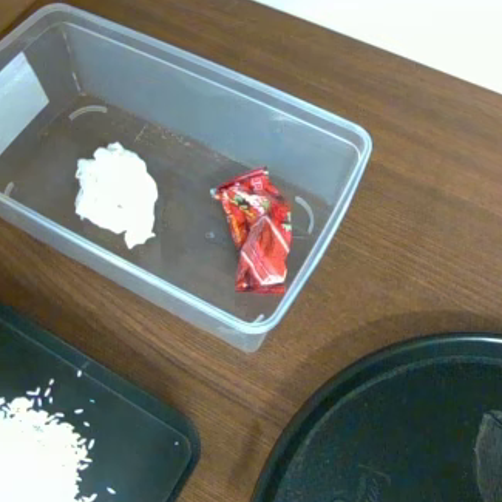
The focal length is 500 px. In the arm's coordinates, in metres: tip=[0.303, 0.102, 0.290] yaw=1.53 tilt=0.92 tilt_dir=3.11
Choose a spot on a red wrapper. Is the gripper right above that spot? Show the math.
Red wrapper: pixel (254, 203)
Spot straight below the gripper: (235, 492)
Offset right in the picture ≈ 0.013 m
Offset up in the picture ≈ 0.224 m
Picture right, in the arm's axes = (cos(yaw), sin(yaw)) = (cos(1.53), sin(1.53)) = (0.041, 0.999)
Picture up, in the arm's axes = (-sin(yaw), cos(yaw)) = (-0.999, 0.041)
Move = offset right · picture right + offset up · picture up = 0.013 · (0.041, 0.999) + 0.224 · (-0.999, 0.041) = (-0.223, 0.022) m
Goal = tip + move = (0.303, 0.102) + (-0.223, 0.022) = (0.080, 0.124) m
Distance to move = √((-0.223)² + 0.022²) = 0.224 m
Lined up (within 0.02 m)? 0.224 ≥ 0.02, so no
